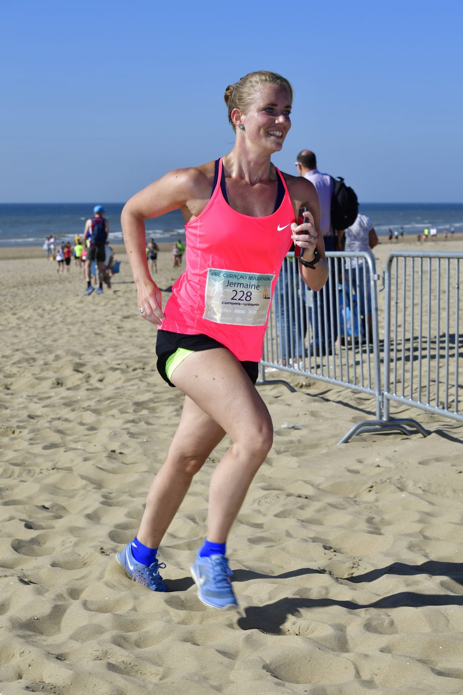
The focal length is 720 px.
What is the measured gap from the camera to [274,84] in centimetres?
273

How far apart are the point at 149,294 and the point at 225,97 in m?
0.87

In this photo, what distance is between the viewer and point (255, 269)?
2.76 m

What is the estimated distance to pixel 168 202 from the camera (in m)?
2.72

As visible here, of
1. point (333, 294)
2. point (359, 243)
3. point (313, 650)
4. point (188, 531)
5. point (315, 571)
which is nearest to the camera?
point (313, 650)

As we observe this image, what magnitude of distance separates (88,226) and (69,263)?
1734cm

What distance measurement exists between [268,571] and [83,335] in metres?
8.33

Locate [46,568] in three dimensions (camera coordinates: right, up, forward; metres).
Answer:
(-0.85, -1.02, 3.34)

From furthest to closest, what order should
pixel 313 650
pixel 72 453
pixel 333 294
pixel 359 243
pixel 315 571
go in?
pixel 359 243 → pixel 333 294 → pixel 72 453 → pixel 315 571 → pixel 313 650

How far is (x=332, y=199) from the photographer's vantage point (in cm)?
750

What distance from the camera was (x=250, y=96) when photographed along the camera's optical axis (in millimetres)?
2740

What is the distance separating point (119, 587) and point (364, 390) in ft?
10.2

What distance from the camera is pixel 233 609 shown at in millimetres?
2756

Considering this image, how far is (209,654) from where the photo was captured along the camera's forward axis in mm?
2523

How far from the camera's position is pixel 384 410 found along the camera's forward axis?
550cm

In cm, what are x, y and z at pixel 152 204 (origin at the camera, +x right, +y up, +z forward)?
(-30, 55, 277)

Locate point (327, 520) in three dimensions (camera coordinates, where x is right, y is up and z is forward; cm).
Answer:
(51, -93, 389)

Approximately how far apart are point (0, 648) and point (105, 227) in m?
14.2

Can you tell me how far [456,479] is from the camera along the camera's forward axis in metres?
4.31

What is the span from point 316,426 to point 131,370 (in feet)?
10.6

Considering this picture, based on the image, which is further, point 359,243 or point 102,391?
point 359,243

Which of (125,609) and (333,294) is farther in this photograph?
(333,294)

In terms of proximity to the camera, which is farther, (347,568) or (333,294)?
(333,294)
